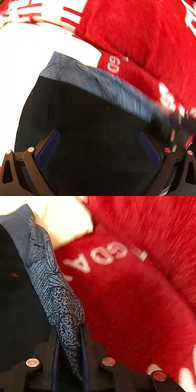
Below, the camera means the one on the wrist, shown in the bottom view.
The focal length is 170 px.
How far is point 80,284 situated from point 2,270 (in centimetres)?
8.4

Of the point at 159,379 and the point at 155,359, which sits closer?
the point at 159,379

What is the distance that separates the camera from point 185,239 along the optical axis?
16.8 cm

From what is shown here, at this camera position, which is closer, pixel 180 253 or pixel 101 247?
pixel 180 253

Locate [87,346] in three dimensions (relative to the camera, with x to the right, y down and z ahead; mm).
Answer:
(-5, 29, 91)

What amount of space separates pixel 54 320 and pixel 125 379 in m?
0.075

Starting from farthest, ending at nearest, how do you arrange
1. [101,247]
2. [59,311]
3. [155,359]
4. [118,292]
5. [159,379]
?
1. [101,247]
2. [118,292]
3. [155,359]
4. [59,311]
5. [159,379]

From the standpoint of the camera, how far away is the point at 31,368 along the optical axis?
6.8 cm

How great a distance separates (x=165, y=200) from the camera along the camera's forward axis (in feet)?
0.539

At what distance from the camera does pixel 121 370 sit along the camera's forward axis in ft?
0.244

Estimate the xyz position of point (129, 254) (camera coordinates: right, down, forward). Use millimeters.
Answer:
(44, -53, 225)

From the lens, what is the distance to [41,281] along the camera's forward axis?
14.4cm

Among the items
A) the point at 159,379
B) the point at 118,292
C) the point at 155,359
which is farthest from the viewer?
the point at 118,292

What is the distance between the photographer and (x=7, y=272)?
0.488 ft

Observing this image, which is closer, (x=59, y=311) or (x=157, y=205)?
(x=59, y=311)

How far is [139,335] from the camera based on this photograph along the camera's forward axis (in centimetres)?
17.0

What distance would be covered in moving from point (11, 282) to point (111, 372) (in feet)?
0.403

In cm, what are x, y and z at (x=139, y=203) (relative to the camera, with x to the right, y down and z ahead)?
(6.0, -11.8, 19.8)

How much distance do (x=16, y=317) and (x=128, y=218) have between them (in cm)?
19.8

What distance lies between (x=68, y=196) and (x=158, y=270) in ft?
0.617

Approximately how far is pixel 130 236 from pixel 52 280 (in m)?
0.150

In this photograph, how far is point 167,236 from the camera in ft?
0.618

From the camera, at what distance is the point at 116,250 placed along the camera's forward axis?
0.225 metres
